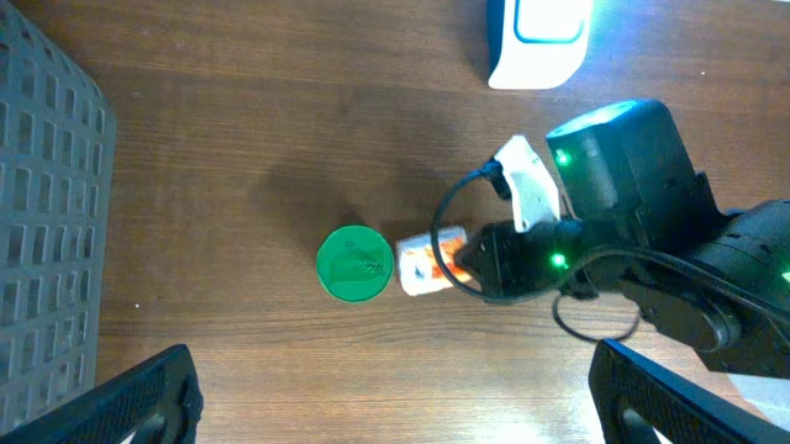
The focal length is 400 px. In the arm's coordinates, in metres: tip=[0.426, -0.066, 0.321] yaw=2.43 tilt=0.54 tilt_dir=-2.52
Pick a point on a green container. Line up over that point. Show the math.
Green container: at (354, 260)
Spot straight below the gripper: (354, 281)
Offset right in the picture ≈ 0.000 m
Offset up in the picture ≈ 0.017 m
Picture right, in the arm's axes = (cos(yaw), sin(yaw)) = (cos(2.43), sin(2.43)) = (-0.757, 0.653)
Picture up, in the arm's axes = (-sin(yaw), cos(yaw)) = (-0.653, -0.757)
Move = offset right * picture right + offset up * picture up = 0.000 * (-0.757, 0.653) + 0.017 * (-0.653, -0.757) = (-0.011, -0.013) m
New position = tip + move = (0.426, -0.066) + (-0.011, -0.013) = (0.415, -0.079) m
Length of the move = sqrt((-0.011)^2 + (-0.013)^2) = 0.017 m
Lined up to begin with (within 0.02 m)? 0.017 < 0.02, so yes
